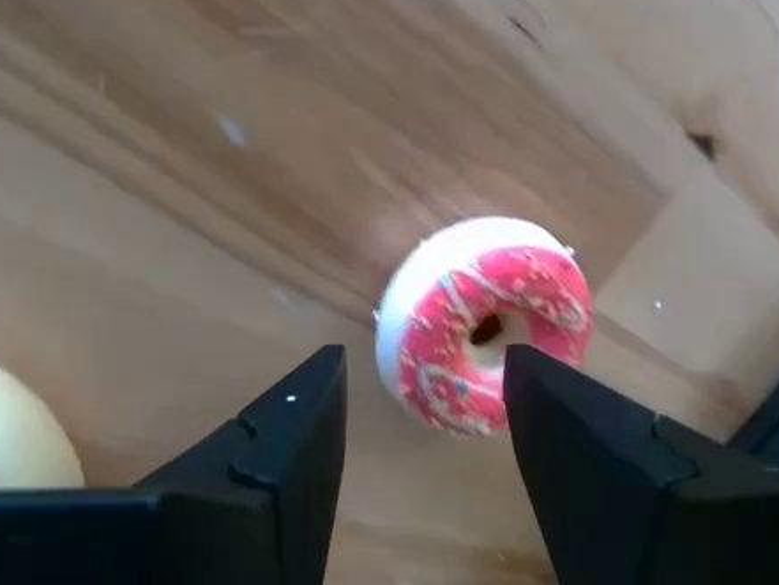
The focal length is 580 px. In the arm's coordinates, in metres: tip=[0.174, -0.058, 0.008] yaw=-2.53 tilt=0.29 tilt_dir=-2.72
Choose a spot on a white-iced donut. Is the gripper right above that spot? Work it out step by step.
White-iced donut: pixel (414, 292)
Going straight down, the gripper lands at: (428, 352)
Offset right in the image ≈ 0.000 m
Offset up in the image ≈ 0.010 m
Image right, in the arm's axes = (cos(yaw), sin(yaw)) = (cos(-2.53), sin(-2.53)) = (-0.819, -0.574)
Image up, in the arm's axes = (-sin(yaw), cos(yaw)) = (0.574, -0.819)
Move = offset right * image right + offset up * image up = 0.000 * (-0.819, -0.574) + 0.010 * (0.574, -0.819) = (0.006, -0.008) m
Goal = tip + move = (0.174, -0.058) + (0.006, -0.008) = (0.180, -0.066) m
Distance to move = sqrt(0.006^2 + (-0.008)^2) = 0.010 m
Lined up (within 0.02 m)? 0.010 < 0.02, so yes
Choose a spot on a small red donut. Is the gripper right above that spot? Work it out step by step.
Small red donut: pixel (486, 347)
Going straight down, the gripper lands at: (428, 352)
Offset right in the image ≈ 0.017 m
Offset up in the image ≈ -0.006 m
Image right, in the arm's axes = (cos(yaw), sin(yaw)) = (cos(-2.53), sin(-2.53)) = (-0.819, -0.574)
Image up, in the arm's axes = (-sin(yaw), cos(yaw)) = (0.574, -0.819)
Move = offset right * image right + offset up * image up = 0.017 * (-0.819, -0.574) + (-0.006) * (0.574, -0.819) = (-0.017, -0.005) m
Goal = tip + move = (0.174, -0.058) + (-0.017, -0.005) = (0.157, -0.063) m
Distance to move = sqrt((-0.017)^2 + (-0.005)^2) = 0.018 m
Lined up (within 0.02 m)? 0.018 < 0.02, so yes
